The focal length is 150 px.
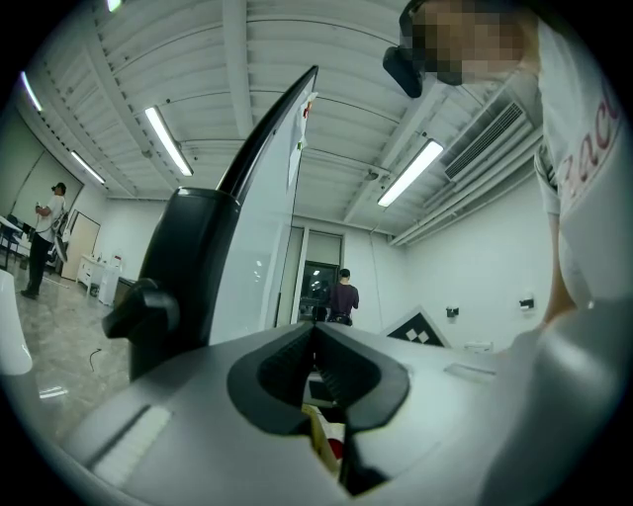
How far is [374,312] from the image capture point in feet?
8.191

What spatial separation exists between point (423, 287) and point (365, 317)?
122.0cm

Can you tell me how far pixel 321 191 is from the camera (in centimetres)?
227.1

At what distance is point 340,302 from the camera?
6.439 feet

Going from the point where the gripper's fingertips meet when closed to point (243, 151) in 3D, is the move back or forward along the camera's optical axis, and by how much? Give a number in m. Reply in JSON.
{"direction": "back", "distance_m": 0.026}

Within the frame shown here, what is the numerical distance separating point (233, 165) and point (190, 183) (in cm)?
330.3

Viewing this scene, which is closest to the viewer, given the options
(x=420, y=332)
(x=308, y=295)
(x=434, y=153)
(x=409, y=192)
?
(x=420, y=332)

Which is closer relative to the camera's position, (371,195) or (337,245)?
(371,195)

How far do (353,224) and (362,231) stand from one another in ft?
0.984

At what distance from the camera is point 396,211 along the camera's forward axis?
2444mm

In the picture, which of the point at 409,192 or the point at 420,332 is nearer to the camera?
the point at 420,332

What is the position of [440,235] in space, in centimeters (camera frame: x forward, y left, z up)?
(211.6, -214.7, 28.1)

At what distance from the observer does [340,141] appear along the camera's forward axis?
1.447 m

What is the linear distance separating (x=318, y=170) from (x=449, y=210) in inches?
76.82

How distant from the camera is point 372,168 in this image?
1.468 metres

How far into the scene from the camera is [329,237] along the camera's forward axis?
9.652ft

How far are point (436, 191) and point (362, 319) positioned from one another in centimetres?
243.4

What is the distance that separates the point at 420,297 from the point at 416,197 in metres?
1.794

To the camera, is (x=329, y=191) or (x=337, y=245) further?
(x=337, y=245)

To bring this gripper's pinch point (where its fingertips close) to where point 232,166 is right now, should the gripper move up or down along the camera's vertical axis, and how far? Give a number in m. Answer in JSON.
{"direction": "up", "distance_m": 0.107}

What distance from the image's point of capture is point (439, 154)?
105.3 centimetres

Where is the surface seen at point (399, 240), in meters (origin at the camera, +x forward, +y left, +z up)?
(2.780, -1.689, 0.231)

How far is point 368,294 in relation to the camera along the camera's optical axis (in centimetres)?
259.7

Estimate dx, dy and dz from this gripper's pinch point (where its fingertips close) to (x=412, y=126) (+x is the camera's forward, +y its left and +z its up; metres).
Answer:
(0.858, -0.877, 1.202)

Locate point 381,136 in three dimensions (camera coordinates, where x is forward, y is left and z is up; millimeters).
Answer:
(1302, -712, 1250)

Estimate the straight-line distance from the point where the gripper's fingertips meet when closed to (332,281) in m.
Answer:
2.629

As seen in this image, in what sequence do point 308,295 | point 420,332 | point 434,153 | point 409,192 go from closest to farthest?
point 420,332 → point 434,153 → point 409,192 → point 308,295
